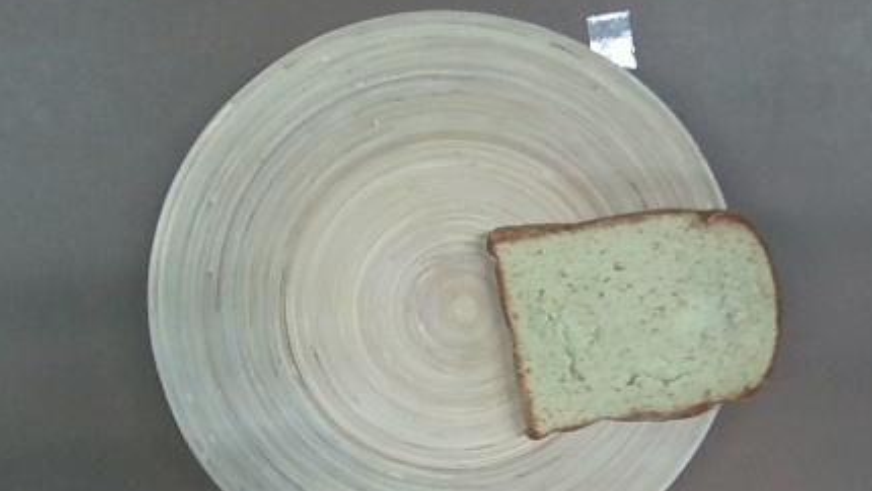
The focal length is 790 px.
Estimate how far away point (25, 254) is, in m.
0.403
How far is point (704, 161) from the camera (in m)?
0.400
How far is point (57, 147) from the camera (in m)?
0.394
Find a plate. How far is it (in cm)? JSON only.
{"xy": [323, 309], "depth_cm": 42.1}
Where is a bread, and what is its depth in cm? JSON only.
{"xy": [637, 319], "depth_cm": 41.0}
